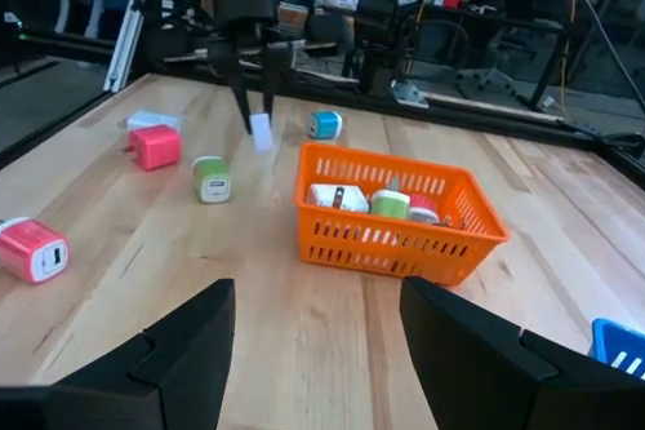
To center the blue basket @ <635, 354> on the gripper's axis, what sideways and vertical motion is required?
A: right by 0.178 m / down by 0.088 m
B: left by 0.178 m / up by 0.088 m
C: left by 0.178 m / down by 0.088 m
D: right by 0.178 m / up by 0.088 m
A
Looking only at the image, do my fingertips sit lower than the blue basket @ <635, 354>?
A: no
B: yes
A
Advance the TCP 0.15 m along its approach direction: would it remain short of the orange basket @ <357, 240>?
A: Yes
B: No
A
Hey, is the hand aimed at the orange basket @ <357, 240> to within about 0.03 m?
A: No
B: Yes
A
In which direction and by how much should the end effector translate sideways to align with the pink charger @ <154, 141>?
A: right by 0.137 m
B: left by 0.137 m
B
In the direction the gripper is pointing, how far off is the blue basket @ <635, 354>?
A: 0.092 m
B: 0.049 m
A
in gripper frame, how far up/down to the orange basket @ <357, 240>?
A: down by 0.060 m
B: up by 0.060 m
A
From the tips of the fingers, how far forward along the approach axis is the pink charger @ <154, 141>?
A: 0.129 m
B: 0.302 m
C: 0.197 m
B
